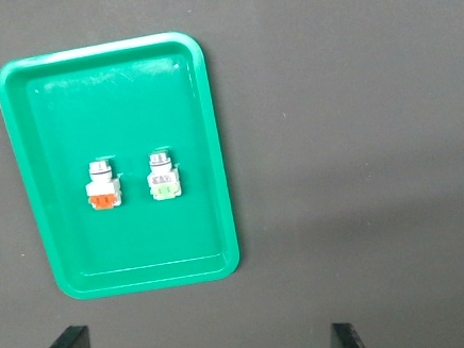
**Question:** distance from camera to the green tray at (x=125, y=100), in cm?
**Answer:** 54.1 centimetres.

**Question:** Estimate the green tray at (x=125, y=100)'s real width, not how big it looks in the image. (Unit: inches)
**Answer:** 10.4 inches.

